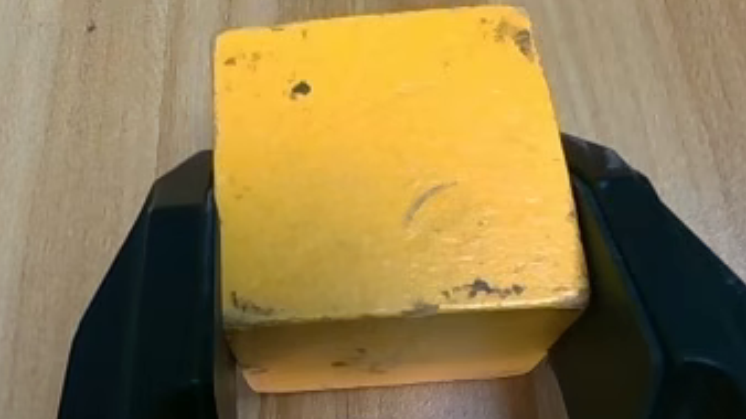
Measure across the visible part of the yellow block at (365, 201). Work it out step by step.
Real size ≈ 3.9 cm
Edges: (216, 213), (570, 185)
Size in the image = sqrt((570 - 216)^2 + (213 - 185)^2) = 355 px
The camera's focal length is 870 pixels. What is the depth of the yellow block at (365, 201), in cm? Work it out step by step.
Depth = focal length * real size / size in the image = 870 * 3.9 / 355 = 9.6 cm
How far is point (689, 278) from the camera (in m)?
0.085
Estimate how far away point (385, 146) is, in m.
0.100
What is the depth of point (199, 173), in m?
0.109
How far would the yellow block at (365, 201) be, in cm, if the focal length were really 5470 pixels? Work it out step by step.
Depth = focal length * real size / size in the image = 5470 * 3.9 / 355 = 60.1 cm
